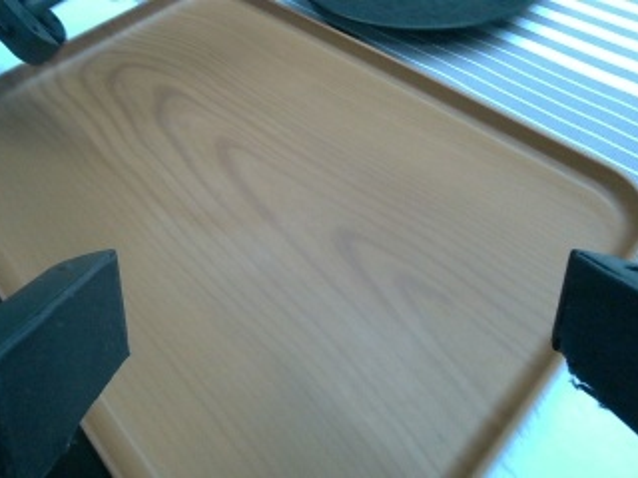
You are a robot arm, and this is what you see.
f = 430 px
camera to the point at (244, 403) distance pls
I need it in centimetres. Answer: 18.0 centimetres from the camera.
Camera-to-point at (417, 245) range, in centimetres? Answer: Roughly 22.1 centimetres.
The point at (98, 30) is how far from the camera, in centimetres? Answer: It's roughly 32.9 centimetres from the lens.
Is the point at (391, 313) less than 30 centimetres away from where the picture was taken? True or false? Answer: True
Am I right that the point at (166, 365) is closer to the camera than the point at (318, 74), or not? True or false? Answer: True
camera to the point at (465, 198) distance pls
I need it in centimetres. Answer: I'd say 23.7 centimetres.
